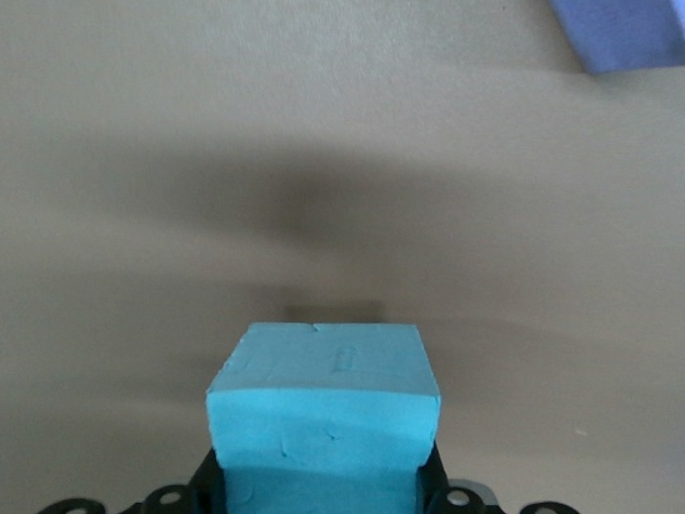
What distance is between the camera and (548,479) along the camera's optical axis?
9.95 inches

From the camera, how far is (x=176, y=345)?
21.9cm

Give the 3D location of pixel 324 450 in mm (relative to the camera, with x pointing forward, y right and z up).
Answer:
(123, -5, -50)

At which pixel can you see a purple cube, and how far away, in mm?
(629,9), 147 mm

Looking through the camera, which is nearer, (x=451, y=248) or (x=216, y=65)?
(x=216, y=65)

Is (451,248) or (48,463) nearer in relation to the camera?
(451,248)

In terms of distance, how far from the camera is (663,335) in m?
0.228

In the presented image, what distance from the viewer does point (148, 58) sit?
18.3 centimetres

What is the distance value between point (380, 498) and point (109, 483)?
17.7 cm

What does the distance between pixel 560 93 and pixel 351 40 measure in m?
0.086

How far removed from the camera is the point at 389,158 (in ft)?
0.649

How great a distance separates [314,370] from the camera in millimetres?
133

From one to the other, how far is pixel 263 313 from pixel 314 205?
0.176ft

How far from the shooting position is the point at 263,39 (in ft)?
0.600

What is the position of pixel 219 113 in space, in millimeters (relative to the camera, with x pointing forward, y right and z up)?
(190, -48, 56)

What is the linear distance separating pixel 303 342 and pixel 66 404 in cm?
14.2

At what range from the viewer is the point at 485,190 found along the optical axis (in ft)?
0.668
